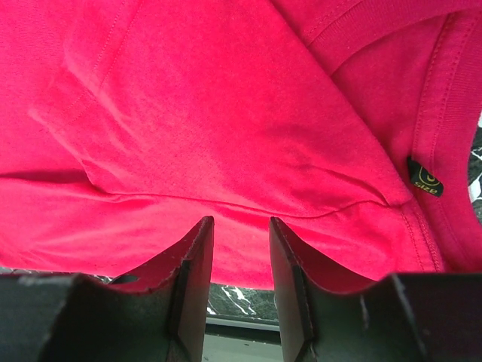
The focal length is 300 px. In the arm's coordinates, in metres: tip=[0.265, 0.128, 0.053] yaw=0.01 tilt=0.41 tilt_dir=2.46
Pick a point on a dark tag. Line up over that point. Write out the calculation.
Dark tag: pixel (422, 179)
Going straight down, the gripper lands at: (260, 183)
Gap right in the image: about 0.083 m
Gap up in the image: about 0.019 m
Image right, in the arm's axes = (cos(yaw), sin(yaw)) = (cos(0.01), sin(0.01)) = (1.000, 0.010)
Image up, in the arm's axes = (-sin(yaw), cos(yaw)) = (-0.010, 1.000)
Move = gap right * image right + gap up * image up = 0.083 * (1.000, 0.010) + 0.019 * (-0.010, 1.000) = (0.083, 0.020) m
New position = tip + move = (0.265, 0.128) + (0.083, 0.020) = (0.348, 0.148) m
Distance to move = sqrt(0.083^2 + 0.020^2) = 0.085 m
Lined up before moving (within 0.02 m)? 0.085 >= 0.02, so no
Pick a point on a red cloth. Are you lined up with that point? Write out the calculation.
Red cloth: pixel (154, 116)
Going straight down, the gripper lands at: (260, 183)
Gap right in the image: about -0.067 m
Gap up in the image: about 0.034 m
Image right, in the arm's axes = (cos(yaw), sin(yaw)) = (cos(0.01), sin(0.01)) = (1.000, 0.010)
Image up, in the arm's axes = (-sin(yaw), cos(yaw)) = (-0.010, 1.000)
Move = gap right * image right + gap up * image up = -0.067 * (1.000, 0.010) + 0.034 * (-0.010, 1.000) = (-0.067, 0.033) m
New position = tip + move = (0.265, 0.128) + (-0.067, 0.033) = (0.198, 0.161) m
Distance to move = sqrt((-0.067)^2 + 0.033^2) = 0.075 m
Lined up (within 0.02 m)? 0.075 >= 0.02, so no
